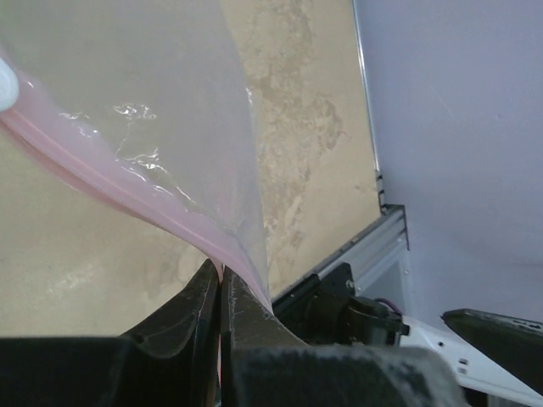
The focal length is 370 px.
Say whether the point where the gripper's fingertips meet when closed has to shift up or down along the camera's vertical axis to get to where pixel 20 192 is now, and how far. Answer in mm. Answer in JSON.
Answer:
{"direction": "up", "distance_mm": 34}

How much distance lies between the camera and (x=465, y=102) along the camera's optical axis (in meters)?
0.592

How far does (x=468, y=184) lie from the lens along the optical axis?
63.7 cm

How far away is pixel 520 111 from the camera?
54.9 cm

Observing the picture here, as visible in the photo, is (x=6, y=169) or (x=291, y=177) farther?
(x=291, y=177)

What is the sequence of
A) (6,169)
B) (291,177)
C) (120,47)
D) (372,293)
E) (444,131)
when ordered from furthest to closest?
1. (372,293)
2. (444,131)
3. (291,177)
4. (120,47)
5. (6,169)

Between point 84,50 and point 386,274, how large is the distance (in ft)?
2.031

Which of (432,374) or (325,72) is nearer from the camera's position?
(432,374)

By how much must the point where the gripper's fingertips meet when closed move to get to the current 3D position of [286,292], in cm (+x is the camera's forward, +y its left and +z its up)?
(39.0, -4.0, -10.4)

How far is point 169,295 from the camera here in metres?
0.404

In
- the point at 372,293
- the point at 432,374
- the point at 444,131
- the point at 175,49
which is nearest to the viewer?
the point at 432,374

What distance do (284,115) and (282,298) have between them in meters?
0.259

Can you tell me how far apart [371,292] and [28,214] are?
57.2 centimetres

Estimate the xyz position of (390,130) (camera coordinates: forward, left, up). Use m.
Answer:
(0.691, -0.217, 0.135)

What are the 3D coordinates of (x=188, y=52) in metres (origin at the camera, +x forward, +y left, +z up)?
(0.397, 0.092, 0.166)

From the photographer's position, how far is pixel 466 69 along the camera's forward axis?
1.881 ft

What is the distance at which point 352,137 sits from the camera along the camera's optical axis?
2.017ft

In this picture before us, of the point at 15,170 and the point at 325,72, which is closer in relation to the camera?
the point at 15,170

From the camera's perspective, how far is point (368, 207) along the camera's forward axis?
0.670 meters

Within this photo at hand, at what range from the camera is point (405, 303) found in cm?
78.1

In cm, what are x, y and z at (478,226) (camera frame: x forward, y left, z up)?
(65.2, -35.2, -4.0)

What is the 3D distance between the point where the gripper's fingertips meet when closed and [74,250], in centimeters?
24.7

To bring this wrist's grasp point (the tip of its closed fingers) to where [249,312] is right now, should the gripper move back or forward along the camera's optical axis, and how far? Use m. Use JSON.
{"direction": "back", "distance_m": 0.059}

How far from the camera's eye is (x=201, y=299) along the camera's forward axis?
95mm

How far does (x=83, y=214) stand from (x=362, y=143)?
0.464 meters

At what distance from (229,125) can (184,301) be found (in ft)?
1.226

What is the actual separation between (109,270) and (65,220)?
0.067 meters
